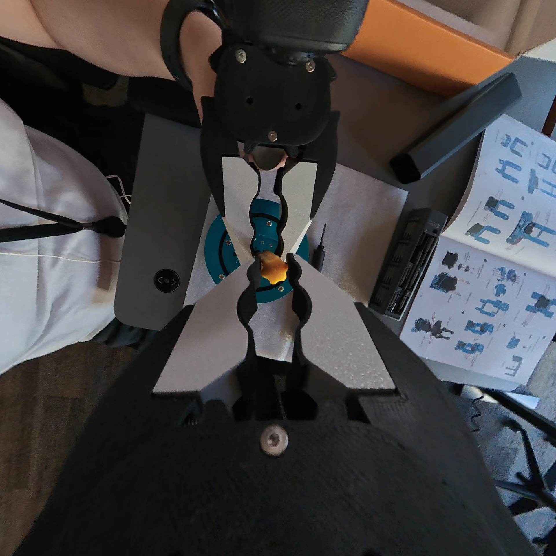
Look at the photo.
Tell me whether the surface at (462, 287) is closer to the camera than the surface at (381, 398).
no
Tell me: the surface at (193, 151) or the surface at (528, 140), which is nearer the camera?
surface at (193, 151)
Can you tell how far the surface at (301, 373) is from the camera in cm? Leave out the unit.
7.2
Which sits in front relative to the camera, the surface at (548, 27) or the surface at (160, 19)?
surface at (160, 19)
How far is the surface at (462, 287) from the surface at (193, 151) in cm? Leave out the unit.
47.7
